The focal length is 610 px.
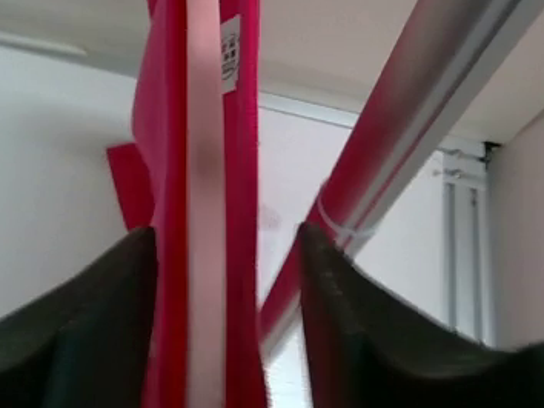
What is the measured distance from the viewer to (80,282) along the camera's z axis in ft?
0.344

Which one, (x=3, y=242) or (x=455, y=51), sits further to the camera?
(x=3, y=242)

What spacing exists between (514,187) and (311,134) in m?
0.255

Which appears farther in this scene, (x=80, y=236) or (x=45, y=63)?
(x=45, y=63)

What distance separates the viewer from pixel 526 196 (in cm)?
71.6

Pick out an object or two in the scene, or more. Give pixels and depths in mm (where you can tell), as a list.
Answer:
- red cloth (157, 116)
- rail (446, 62): 114 mm
- hanger (203, 93)

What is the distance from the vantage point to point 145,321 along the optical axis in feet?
0.419

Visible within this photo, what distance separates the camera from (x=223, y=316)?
5.90 inches

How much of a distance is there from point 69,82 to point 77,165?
11.0 centimetres

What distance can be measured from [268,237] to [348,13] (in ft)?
0.809

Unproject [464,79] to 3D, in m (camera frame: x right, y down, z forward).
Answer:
(0.037, -0.024, 0.116)

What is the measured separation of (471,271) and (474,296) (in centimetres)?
2.9

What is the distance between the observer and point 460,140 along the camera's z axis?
0.786m

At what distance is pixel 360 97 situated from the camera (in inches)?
29.41

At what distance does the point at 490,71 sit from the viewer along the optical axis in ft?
0.374

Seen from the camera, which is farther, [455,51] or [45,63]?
[45,63]

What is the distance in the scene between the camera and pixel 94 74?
0.699 meters

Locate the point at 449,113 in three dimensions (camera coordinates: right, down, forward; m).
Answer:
(0.037, -0.019, 0.128)
